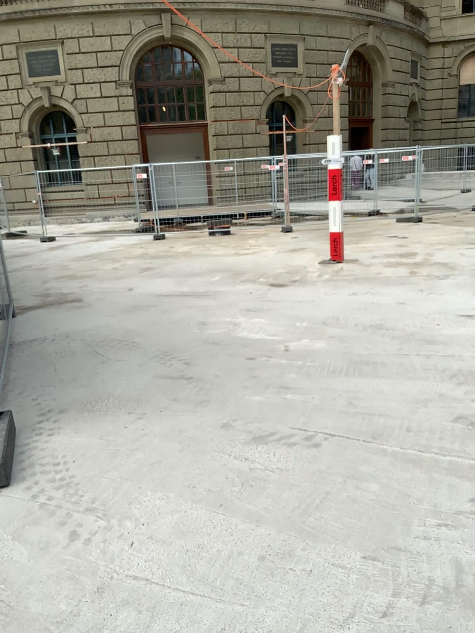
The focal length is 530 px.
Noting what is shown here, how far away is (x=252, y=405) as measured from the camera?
3.43 meters

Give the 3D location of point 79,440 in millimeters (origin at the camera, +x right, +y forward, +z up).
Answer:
(-920, 3057, -725)

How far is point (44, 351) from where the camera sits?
4.74m

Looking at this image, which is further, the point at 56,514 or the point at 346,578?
the point at 56,514

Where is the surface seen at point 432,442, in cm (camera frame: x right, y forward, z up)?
(104, 283, -68)

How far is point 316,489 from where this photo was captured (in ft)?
8.12

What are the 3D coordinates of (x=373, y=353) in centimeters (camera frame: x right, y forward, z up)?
(110, 431, -32)

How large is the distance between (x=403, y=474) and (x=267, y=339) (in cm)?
241

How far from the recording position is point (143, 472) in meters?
2.69

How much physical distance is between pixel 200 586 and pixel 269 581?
10.0 inches

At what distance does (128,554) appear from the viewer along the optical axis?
2.12m

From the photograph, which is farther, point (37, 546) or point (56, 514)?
point (56, 514)

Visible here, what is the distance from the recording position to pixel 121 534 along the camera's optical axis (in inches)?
88.1

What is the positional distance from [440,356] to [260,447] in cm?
198

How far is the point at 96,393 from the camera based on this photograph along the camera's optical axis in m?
3.75

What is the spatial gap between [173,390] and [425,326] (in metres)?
2.57

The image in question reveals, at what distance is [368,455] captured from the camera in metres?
2.75

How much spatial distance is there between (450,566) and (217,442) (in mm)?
1363

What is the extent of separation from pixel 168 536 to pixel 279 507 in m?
0.51

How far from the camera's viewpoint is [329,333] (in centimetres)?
490

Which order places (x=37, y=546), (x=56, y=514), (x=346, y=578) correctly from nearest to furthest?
(x=346, y=578) < (x=37, y=546) < (x=56, y=514)

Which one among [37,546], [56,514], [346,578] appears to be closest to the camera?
[346,578]
